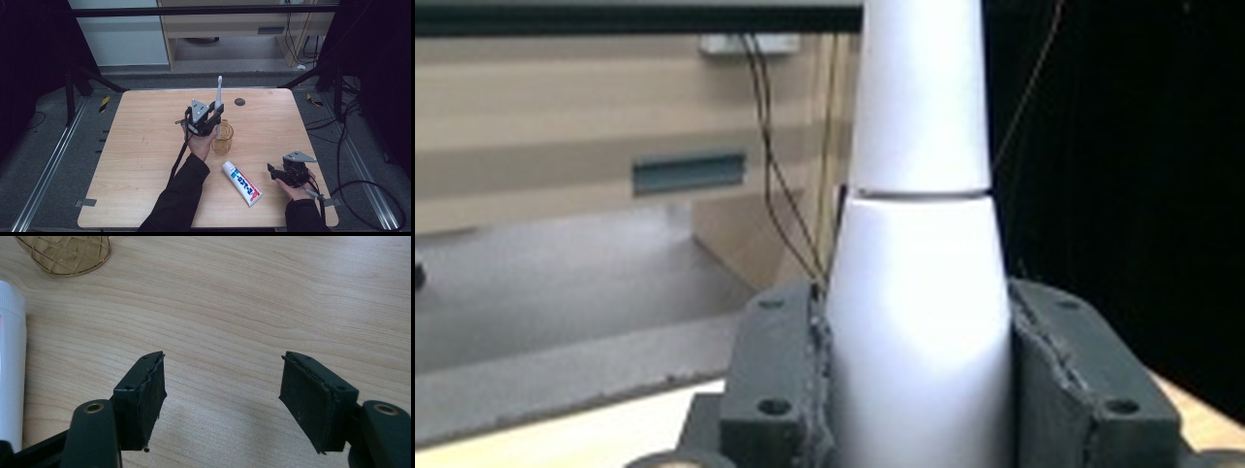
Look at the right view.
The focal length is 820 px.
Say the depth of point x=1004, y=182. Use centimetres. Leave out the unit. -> 133.4
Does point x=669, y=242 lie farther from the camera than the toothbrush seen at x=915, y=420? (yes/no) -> yes
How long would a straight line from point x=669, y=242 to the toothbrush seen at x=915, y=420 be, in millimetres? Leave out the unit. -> 1989
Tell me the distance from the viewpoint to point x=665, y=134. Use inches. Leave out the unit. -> 55.0
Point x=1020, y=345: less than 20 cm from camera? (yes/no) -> yes
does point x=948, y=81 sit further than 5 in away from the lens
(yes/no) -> no
